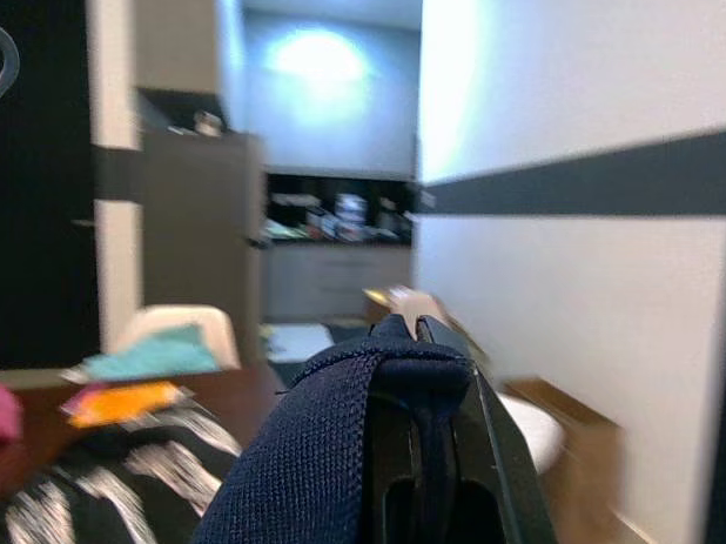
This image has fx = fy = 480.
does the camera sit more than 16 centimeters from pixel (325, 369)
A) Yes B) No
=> B) No
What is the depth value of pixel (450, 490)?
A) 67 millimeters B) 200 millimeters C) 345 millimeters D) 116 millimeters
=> A) 67 millimeters
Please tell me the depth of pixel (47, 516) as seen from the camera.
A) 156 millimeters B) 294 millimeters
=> B) 294 millimeters
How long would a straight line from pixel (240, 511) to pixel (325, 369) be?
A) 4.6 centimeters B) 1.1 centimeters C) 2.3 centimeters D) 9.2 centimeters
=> C) 2.3 centimeters
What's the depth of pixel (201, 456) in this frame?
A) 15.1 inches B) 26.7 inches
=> A) 15.1 inches
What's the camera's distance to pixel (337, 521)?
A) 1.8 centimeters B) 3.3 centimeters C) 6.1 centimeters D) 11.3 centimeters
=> C) 6.1 centimeters
